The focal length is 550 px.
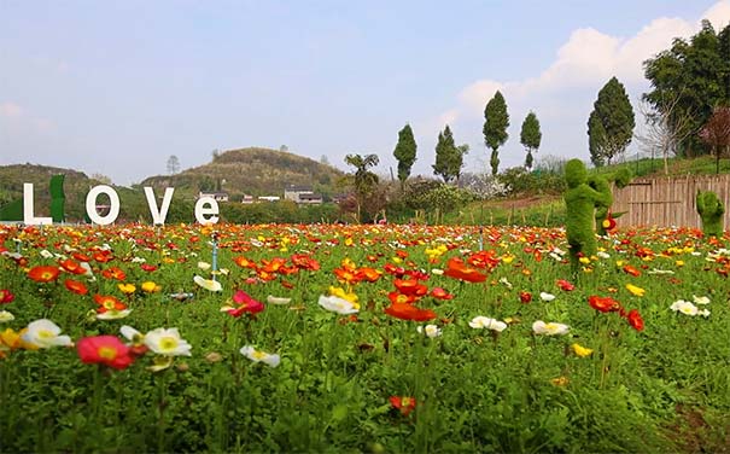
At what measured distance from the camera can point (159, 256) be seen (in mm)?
5109

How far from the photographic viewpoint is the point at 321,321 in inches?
119

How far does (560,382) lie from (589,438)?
26cm

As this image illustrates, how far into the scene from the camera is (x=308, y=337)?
8.00ft

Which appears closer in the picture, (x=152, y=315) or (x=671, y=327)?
(x=152, y=315)

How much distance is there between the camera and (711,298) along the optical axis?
414cm

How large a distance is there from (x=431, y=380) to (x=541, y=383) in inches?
21.3

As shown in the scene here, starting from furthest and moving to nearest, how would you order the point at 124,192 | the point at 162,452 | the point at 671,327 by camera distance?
the point at 124,192 > the point at 671,327 > the point at 162,452

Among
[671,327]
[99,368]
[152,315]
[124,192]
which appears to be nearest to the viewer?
[99,368]

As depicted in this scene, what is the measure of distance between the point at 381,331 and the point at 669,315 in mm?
2019

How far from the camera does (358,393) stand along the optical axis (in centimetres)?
203

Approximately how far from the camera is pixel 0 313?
1765 millimetres

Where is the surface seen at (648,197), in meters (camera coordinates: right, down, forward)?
(8.27, -0.86, 16.09)

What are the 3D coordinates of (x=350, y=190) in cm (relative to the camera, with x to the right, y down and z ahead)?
(-91, -231, 3469)

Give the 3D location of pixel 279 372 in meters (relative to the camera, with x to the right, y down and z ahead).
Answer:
(-0.34, 0.57, 2.18)

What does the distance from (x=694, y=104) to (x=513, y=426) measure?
34.6 m

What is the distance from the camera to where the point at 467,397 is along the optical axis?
215cm

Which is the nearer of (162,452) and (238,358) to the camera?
(162,452)

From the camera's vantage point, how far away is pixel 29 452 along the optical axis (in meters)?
1.45

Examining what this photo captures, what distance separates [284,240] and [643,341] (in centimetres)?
345

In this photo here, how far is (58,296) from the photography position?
3021 mm

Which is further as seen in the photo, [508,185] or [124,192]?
[508,185]

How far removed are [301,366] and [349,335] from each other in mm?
487
